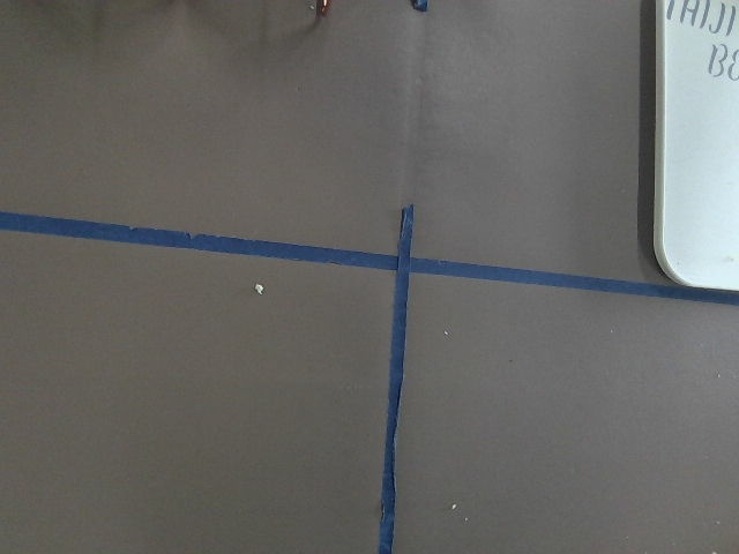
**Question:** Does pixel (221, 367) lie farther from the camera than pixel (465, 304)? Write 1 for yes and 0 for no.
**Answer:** 0

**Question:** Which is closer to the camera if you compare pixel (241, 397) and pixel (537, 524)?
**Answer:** pixel (241, 397)

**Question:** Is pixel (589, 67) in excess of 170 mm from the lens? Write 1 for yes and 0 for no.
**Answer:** 1

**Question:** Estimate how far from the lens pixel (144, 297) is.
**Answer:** approximately 305 mm

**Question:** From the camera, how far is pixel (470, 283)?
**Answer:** approximately 367 mm

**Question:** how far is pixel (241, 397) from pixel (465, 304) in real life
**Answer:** approximately 158 mm

